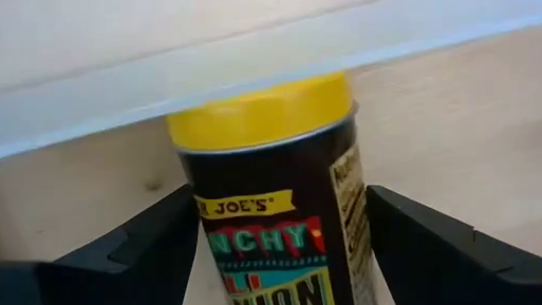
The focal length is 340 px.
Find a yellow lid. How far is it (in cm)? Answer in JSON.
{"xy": [276, 114], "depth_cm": 7.4}
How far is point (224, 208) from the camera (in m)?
0.082
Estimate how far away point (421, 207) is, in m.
0.084
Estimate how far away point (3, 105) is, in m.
0.117
